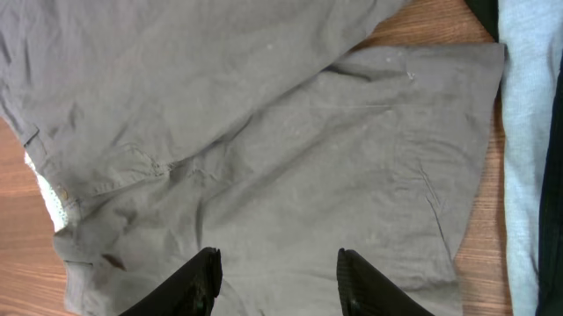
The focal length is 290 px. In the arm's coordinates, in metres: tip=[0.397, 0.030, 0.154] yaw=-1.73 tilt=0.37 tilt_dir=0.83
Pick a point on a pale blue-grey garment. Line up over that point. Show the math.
Pale blue-grey garment: at (530, 17)
Going straight down, the gripper lands at: (339, 157)
Gap right in the image ≈ 0.113 m
Gap up in the image ≈ 0.099 m
Image right, in the arm's axes = (cos(yaw), sin(yaw)) = (cos(-1.73), sin(-1.73)) = (-0.159, -0.987)
Image up, in the arm's axes = (-sin(yaw), cos(yaw)) = (0.987, -0.159)
Move = gap right × image right + gap up × image up = 0.113 × (-0.159, -0.987) + 0.099 × (0.987, -0.159) = (0.080, -0.127) m
New position = tip + move = (0.397, 0.030) + (0.080, -0.127) = (0.477, -0.097) m
Length of the move = √(0.080² + (-0.127)²) = 0.150 m
Already lined up (within 0.02 m)? 0.150 ≥ 0.02, so no
